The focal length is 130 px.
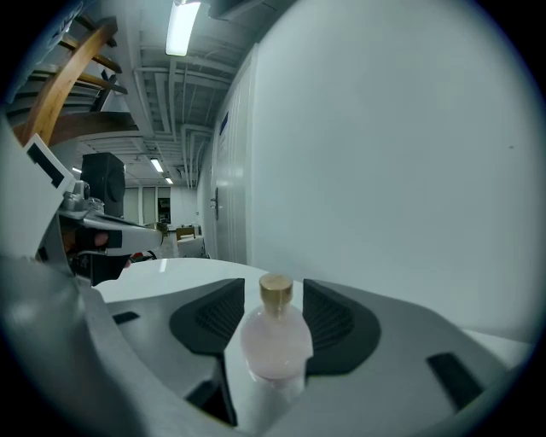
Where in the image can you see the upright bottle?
(275, 339)

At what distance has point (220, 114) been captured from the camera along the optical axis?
102.3 centimetres

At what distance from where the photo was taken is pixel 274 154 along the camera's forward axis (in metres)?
0.359

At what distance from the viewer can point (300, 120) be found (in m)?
0.261

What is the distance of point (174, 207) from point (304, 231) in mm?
4283

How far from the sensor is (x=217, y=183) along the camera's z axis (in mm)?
1102

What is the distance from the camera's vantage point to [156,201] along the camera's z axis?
117.86 inches

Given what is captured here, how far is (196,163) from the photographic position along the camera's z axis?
2496mm

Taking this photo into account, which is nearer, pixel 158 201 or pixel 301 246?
pixel 301 246

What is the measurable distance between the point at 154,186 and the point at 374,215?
4.587m

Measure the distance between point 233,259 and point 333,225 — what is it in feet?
2.364

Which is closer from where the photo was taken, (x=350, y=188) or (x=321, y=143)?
(x=350, y=188)

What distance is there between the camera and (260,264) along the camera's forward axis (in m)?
0.462

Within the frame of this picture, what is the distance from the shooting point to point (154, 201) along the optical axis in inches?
116.41

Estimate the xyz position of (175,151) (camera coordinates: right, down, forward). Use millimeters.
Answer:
(-1981, -1375, 2042)

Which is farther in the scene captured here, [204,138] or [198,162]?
[198,162]

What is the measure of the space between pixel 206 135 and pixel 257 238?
1.910 meters

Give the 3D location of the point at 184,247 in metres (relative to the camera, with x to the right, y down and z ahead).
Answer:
(-1.997, 0.617, 2.520)
